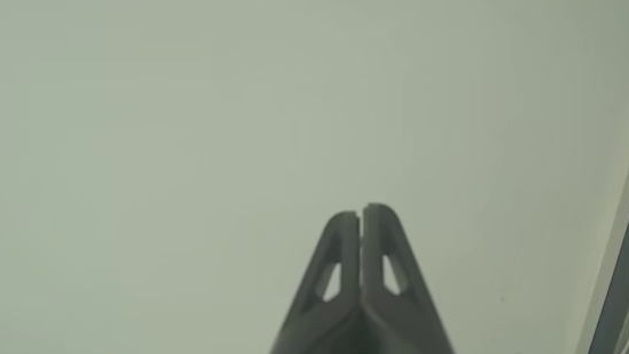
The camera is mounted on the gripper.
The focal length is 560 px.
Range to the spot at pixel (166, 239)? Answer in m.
0.76 m
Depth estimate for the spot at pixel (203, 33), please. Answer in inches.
25 in
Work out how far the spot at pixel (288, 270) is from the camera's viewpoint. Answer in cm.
80 cm
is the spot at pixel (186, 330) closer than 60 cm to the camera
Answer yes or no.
no
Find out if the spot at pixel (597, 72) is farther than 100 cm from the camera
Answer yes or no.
no
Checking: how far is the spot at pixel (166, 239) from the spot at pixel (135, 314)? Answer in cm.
14 cm
